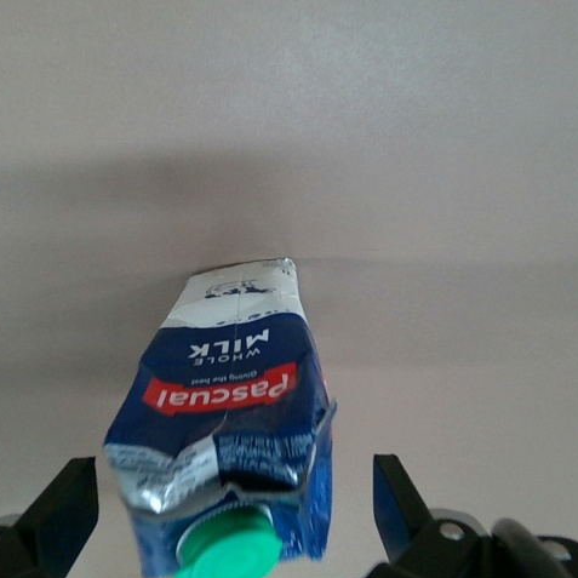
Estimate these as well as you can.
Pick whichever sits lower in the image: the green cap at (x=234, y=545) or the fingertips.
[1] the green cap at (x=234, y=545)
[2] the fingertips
1
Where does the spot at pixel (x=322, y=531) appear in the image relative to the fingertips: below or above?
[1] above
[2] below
2
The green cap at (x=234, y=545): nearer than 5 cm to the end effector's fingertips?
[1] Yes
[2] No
1
